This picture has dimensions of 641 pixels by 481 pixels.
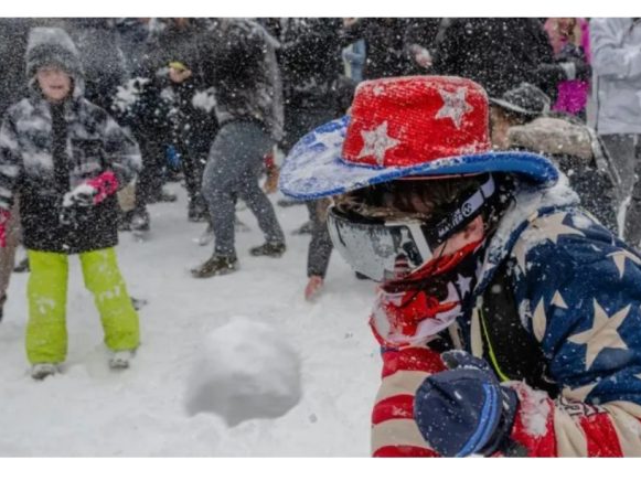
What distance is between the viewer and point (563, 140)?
264 cm

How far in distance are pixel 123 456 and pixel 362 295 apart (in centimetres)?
171

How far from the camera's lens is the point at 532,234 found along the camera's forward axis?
1205 mm

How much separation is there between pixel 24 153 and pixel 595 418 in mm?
3002

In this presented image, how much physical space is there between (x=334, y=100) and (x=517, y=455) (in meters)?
3.89

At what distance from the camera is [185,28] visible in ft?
16.1

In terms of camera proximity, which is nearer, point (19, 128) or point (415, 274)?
point (415, 274)

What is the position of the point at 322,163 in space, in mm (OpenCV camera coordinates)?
(4, -127, 1318)

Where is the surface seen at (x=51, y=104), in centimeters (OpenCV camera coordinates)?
(-117, -59, 350)

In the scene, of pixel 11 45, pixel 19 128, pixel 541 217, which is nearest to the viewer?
pixel 541 217

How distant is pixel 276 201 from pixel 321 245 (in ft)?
6.61

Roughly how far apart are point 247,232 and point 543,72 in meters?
2.33

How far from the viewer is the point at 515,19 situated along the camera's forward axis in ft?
12.7

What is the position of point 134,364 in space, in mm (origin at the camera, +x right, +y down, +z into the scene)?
(-867, 578, 3749)

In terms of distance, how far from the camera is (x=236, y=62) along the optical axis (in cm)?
447

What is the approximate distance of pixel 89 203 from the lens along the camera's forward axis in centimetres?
350

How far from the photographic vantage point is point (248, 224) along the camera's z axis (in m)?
5.77

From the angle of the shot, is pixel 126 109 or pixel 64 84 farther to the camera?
pixel 126 109

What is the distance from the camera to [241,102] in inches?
175

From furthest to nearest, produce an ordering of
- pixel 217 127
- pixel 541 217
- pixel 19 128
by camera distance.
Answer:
pixel 217 127
pixel 19 128
pixel 541 217

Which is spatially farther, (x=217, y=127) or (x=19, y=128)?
(x=217, y=127)

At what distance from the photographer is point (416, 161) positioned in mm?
1211

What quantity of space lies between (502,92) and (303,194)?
293 cm
